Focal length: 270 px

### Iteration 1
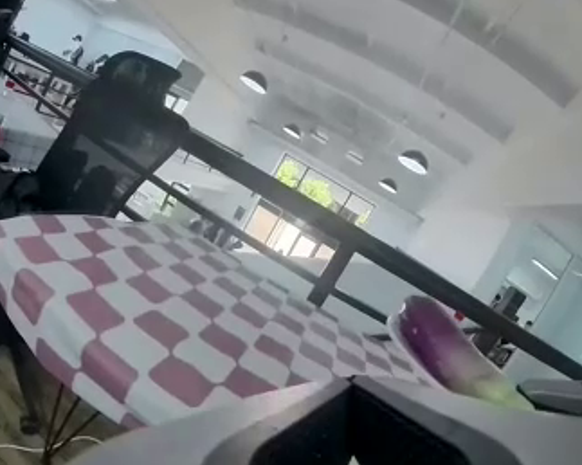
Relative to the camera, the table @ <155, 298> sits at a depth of 52 cm.

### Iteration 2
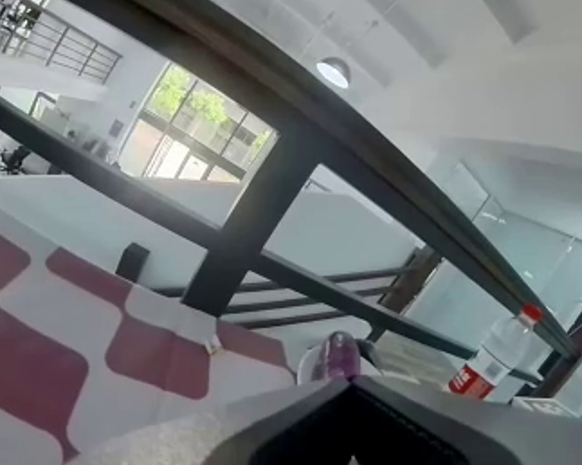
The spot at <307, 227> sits 209 cm from the camera.
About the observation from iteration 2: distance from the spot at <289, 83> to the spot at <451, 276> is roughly 430 cm
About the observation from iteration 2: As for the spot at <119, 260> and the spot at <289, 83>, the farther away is the spot at <119, 260>.
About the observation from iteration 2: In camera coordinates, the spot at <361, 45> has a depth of 406 cm.
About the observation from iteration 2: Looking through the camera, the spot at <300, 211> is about 206 cm away.
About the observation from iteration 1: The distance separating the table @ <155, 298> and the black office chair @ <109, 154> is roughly 69 cm.
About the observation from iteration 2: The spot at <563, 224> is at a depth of 271 cm.
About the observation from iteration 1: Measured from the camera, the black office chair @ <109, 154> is 91 cm away.
